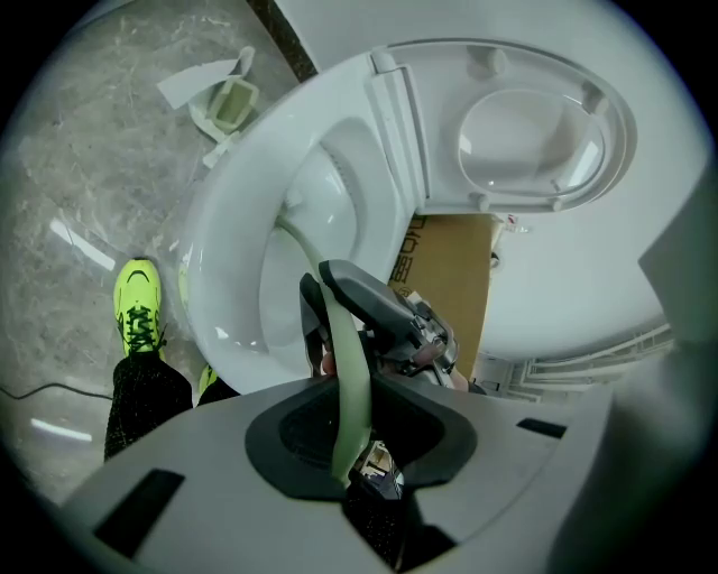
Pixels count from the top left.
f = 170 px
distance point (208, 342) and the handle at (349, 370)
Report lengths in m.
0.109 metres
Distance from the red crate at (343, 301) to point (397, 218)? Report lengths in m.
I don't see the red crate anywhere in the frame.
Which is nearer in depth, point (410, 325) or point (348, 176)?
Point (410, 325)
